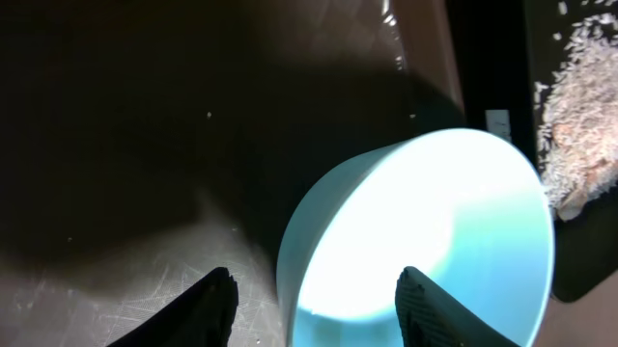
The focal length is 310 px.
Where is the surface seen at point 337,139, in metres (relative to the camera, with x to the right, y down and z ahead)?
(0.011, -0.015, 0.136)

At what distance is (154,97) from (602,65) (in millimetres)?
269

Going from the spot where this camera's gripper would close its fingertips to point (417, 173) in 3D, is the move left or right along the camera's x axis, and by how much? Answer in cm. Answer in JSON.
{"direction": "right", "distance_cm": 4.8}

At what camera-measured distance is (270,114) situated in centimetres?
12.3

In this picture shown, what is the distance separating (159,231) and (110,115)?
0.141 feet

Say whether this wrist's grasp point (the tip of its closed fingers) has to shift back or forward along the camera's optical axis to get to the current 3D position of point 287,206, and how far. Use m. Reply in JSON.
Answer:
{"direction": "forward", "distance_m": 0.036}

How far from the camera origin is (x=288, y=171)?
0.423ft

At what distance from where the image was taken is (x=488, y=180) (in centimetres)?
12.8

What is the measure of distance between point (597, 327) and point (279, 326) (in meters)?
0.285

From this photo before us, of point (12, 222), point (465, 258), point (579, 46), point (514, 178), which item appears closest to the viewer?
point (12, 222)

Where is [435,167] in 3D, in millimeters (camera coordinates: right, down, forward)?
(54, -3, 135)

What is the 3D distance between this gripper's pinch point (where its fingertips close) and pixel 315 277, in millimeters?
43

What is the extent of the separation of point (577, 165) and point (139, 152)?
256mm

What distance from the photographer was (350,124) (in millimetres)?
137

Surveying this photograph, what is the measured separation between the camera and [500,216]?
13.5 centimetres

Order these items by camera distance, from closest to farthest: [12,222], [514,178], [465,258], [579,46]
[12,222] < [514,178] < [465,258] < [579,46]

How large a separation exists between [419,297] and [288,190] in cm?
6.9

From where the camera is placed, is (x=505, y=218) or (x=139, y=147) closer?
(x=139, y=147)

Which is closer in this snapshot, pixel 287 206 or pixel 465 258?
pixel 287 206

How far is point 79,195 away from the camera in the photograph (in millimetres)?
101

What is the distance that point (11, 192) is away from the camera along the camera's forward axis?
0.094 m

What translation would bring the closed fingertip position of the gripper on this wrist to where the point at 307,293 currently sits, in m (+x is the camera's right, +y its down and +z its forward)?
(-0.001, 0.018, 0.041)

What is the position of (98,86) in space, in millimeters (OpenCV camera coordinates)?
(-68, -28, 99)

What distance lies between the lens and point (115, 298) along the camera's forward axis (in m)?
0.109

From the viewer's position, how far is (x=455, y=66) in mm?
149

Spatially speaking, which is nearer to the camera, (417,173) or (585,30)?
(417,173)

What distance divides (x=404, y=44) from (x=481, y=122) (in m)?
0.057
